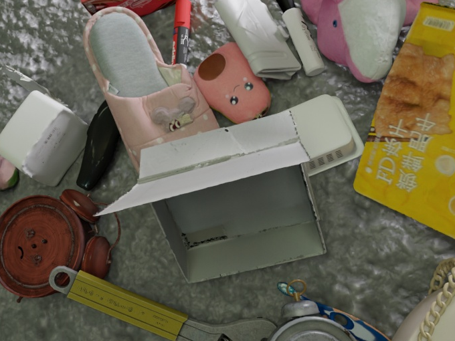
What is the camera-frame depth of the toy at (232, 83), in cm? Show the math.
Edge pixels: (210, 54), (257, 118)
Real size across the view: about 9.8 cm
Size in the image = sqrt((257 - 210)^2 + (118 - 54)^2) = 79 px
Focal length: about 610 px
Distance from the camera = focal length * real size / size in the image = 610 * 9.8 / 79 = 75.7 cm
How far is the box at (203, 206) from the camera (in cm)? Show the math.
Edge pixels: (107, 208), (307, 157)
Real size across the view: about 18.9 cm
Size in the image = sqrt((307 - 107)^2 + (208 - 157)^2) = 206 px
Distance from the camera = focal length * real size / size in the image = 610 * 18.9 / 206 = 56.0 cm
